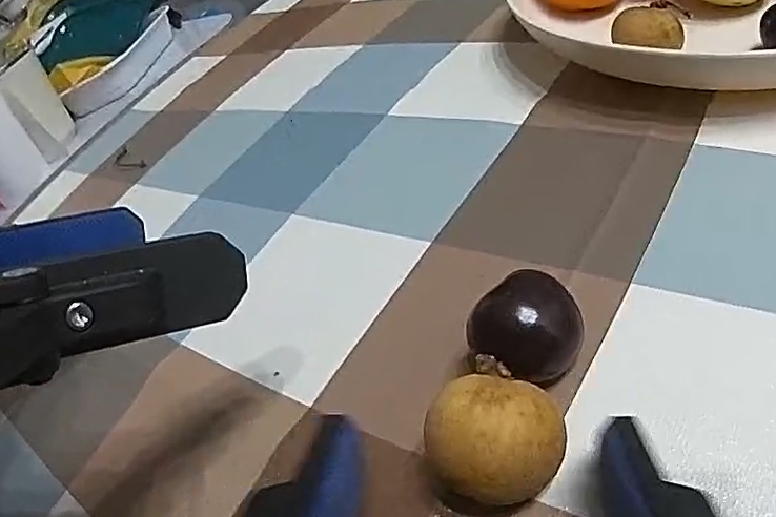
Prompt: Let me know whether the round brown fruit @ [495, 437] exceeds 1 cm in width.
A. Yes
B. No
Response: A.

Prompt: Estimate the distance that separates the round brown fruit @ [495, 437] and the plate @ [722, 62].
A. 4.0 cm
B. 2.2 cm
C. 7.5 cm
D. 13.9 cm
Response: D.

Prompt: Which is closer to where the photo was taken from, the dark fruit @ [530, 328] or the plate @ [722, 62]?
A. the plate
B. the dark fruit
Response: B.

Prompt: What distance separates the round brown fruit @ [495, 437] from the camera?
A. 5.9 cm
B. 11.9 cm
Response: B.

